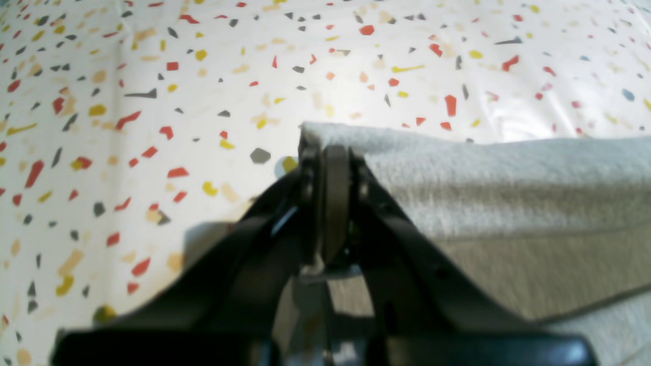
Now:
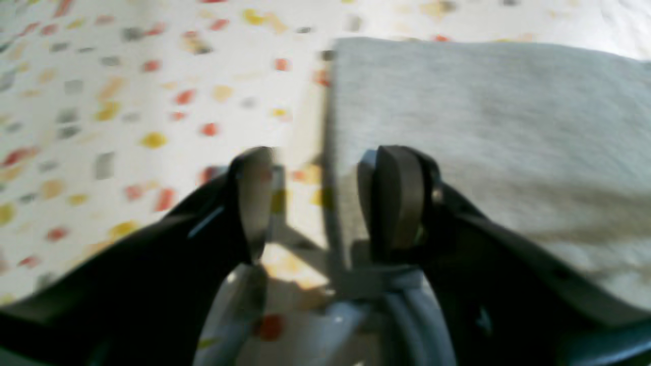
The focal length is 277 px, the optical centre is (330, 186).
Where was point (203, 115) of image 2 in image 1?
[158, 283]
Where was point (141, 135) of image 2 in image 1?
[95, 306]
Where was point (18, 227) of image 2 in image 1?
out of view
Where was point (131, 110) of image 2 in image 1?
[90, 281]
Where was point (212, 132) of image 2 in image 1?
hidden
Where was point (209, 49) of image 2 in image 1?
[167, 218]
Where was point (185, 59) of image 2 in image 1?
[144, 229]
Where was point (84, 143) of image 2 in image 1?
[42, 317]
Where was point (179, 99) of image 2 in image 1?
[136, 269]
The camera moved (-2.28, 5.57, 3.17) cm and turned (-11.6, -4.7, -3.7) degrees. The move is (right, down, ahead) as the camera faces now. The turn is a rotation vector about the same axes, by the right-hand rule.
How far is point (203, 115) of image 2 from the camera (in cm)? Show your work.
In image 1: (158, 283)
Lens distortion: small
With the camera's turn undone = (158, 283) rotated by (11.6, 4.7, 3.7) degrees = (191, 211)
Parallax in y = 211 - 115 = 96 px
Pixels from centre = 211 - 186 = 25 px
Depth = (focal length · move down - pixels from centre · move ahead) / parallax = (277 · 5.57 - 25 · 3.17) / 96 = (1542.89 - 79.25) / 96 = 1463.64 / 96 = 15.2 cm
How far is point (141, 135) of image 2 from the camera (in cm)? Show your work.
In image 1: (95, 306)
Lens distortion: small
With the camera's turn undone = (95, 306) rotated by (11.6, 4.7, 3.7) degrees = (138, 226)
Parallax in y = 226 - 135 = 91 px
Pixels from centre = 226 - 186 = 40 px
Depth = (focal length · move down - pixels from centre · move ahead) / parallax = (277 · 5.57 - 40 · 3.17) / 91 = (1542.89 - 126.8) / 91 = 1416.09 / 91 = 15.6 cm
